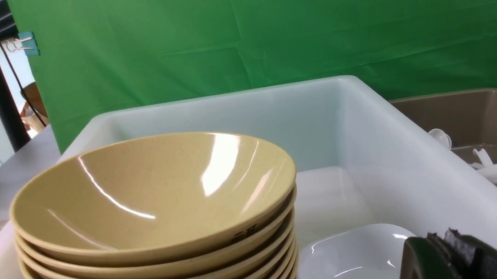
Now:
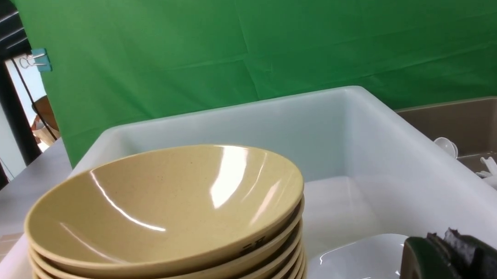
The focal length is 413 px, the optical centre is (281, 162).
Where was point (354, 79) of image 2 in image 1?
[348, 68]
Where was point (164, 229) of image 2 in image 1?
[154, 217]
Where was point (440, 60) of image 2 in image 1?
[435, 50]
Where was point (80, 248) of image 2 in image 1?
[68, 234]
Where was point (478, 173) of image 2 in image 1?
[472, 165]
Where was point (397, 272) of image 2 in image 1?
[388, 262]
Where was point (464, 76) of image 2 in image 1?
[458, 68]
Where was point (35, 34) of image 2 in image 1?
[22, 18]
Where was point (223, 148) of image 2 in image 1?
[215, 135]
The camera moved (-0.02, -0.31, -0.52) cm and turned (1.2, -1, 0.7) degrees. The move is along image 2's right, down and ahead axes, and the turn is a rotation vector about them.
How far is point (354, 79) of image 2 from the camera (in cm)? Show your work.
Same point in image 1: (348, 68)
Lens distortion: small
Corrected for the turn = (348, 68) rotated by (-1.2, 1, -0.7) degrees = (354, 76)
Disparity in y = 76 - 79 = -3 px, too small to triangulate
Estimated depth ≈ 68.8 cm
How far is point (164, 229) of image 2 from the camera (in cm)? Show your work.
Same point in image 1: (154, 217)
Lens distortion: small
Corrected for the turn = (154, 217) rotated by (-1.2, 1, -0.7) degrees = (162, 227)
Disparity in x = 162 - 164 = -2 px, too small to triangulate
Estimated depth ≈ 42.3 cm
